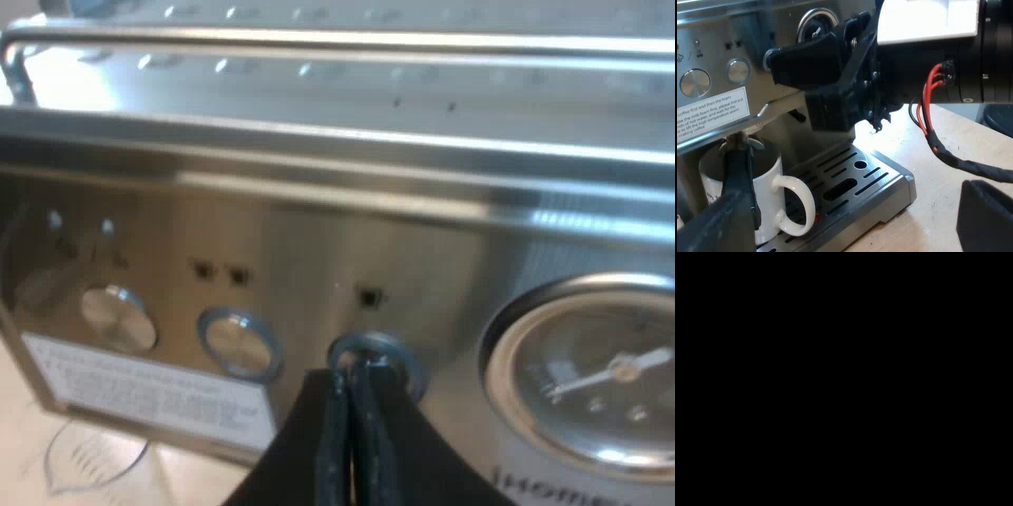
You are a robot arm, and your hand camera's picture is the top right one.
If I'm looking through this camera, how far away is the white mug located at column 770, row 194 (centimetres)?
34.2
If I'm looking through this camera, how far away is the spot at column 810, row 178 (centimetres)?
46.4
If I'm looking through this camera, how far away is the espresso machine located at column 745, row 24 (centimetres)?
22.7
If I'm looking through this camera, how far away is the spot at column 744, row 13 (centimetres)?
22.3
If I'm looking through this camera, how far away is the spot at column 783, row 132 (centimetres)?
43.9
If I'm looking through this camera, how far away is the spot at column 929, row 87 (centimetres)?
17.3
